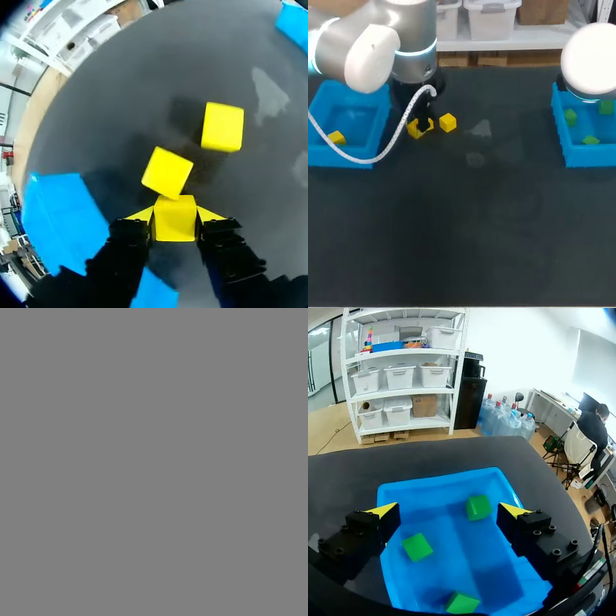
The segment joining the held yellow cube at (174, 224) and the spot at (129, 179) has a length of 68 mm.
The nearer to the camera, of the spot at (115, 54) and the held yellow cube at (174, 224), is the held yellow cube at (174, 224).
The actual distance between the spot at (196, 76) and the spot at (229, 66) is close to 44 mm.
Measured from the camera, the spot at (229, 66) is 112 mm away.
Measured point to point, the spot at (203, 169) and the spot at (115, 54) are 200 mm apart.
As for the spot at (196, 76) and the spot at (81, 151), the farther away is the spot at (81, 151).
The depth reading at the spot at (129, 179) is 139 mm.
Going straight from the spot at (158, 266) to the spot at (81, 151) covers 176 mm.
